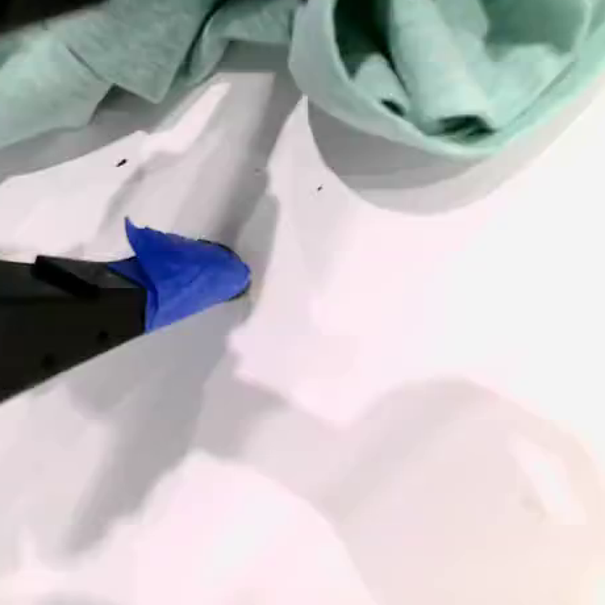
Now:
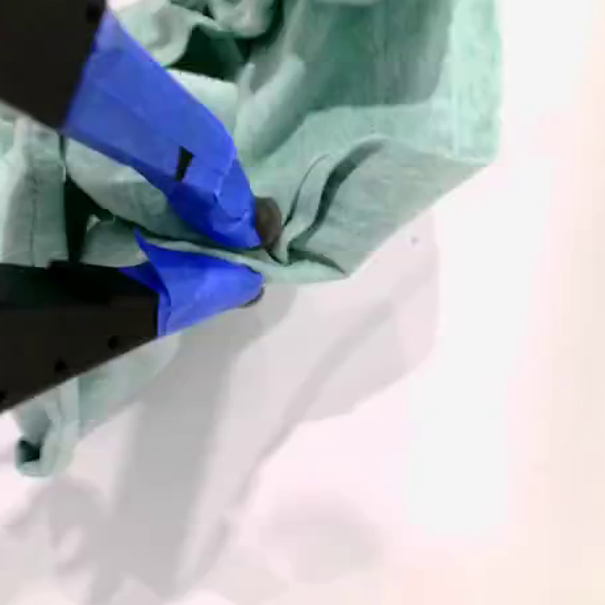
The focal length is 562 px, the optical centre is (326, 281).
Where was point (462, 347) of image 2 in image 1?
out of view
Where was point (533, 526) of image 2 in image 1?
out of view
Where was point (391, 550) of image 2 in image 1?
out of view
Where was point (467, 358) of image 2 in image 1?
out of view
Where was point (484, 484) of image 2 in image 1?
out of view
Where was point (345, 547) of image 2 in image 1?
out of view
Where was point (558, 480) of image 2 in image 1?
out of view
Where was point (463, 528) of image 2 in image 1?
out of view
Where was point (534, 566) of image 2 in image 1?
out of view
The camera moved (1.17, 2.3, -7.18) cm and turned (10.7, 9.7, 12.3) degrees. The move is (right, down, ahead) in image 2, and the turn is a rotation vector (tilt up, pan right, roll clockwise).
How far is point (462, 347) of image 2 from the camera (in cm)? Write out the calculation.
Match in image 1: out of view, so can't triangulate
Depth by eye ≈ 19.0 cm
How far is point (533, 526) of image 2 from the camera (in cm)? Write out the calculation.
Match in image 1: out of view, so can't triangulate
Depth by eye ≈ 17.6 cm
